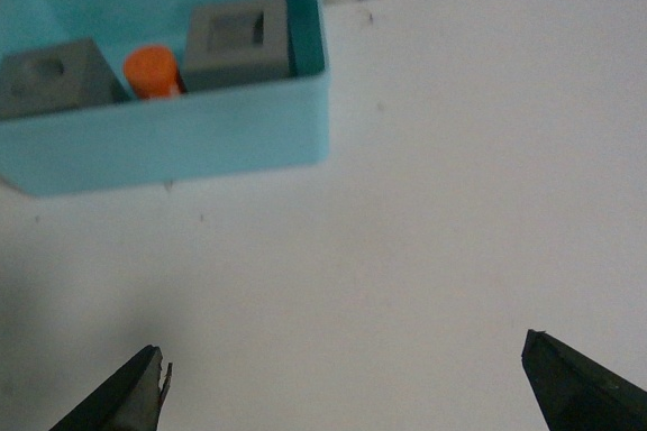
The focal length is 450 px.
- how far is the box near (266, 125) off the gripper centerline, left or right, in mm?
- Left 26 millimetres.
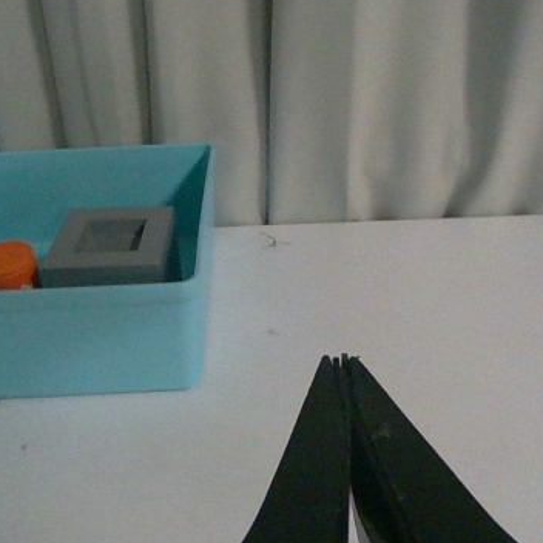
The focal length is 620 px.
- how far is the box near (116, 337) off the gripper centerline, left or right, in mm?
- Left 109 millimetres.
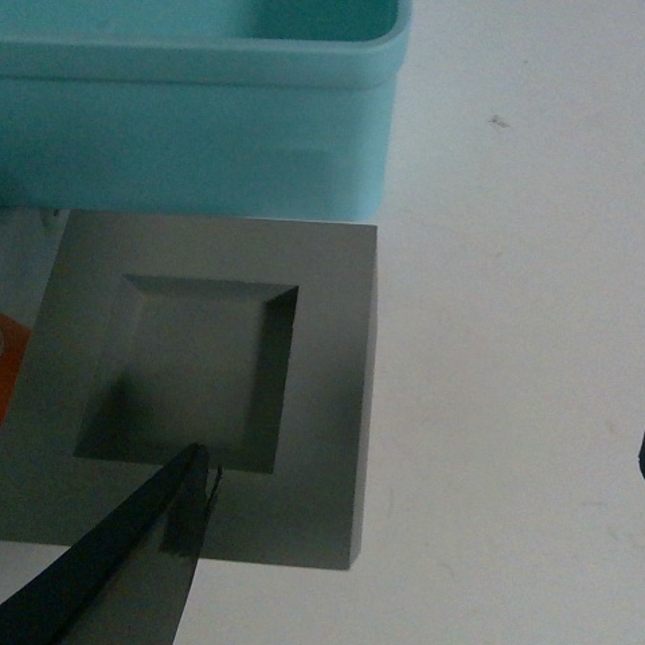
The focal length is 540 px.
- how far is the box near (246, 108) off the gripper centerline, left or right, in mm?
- Left 44 millimetres.
